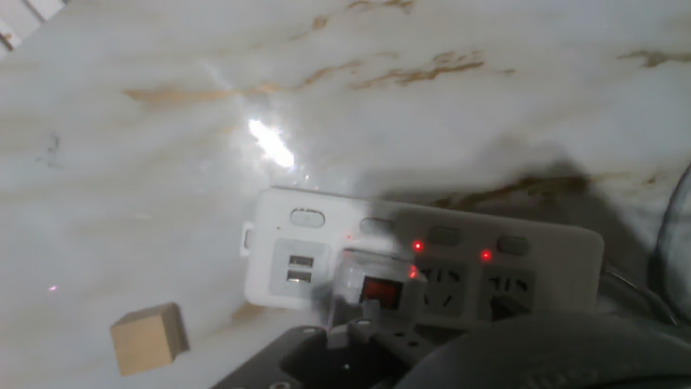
Work out how far the spot at pixel (356, 222) is from the spot at pixel (110, 220). [metres]

The direct distance between the spot at pixel (356, 222) and the spot at pixel (110, 220) works out to 0.156 m.

Report the point-to-point distance between the spot at pixel (217, 337) and the spot at pixel (303, 109). [metres]

Measured point to point, the spot at pixel (217, 337) and the spot at pixel (303, 109) are 0.157 m apart.

What's the depth to the spot at pixel (303, 109), in metres?

Seen from the camera, the spot at pixel (303, 109) lies at a depth of 0.316 m.

Please estimate how far the spot at pixel (76, 327) lies from the spot at pixel (183, 156). [metres]

The spot at pixel (76, 327) and the spot at pixel (183, 156) are 0.127 m apart.

What depth would a depth sensor at the camera report for the spot at pixel (183, 156), in metres?

The distance from the camera to the spot at pixel (183, 156) is 0.311 m.

What's the distance to the spot at pixel (248, 237) from the camera position, in metres?

From the viewpoint of this photo, the spot at pixel (248, 237) is 0.315 m away.

the depth at the spot at pixel (76, 327), in metres?

The spot at pixel (76, 327) appears at a camera distance of 0.309 m.

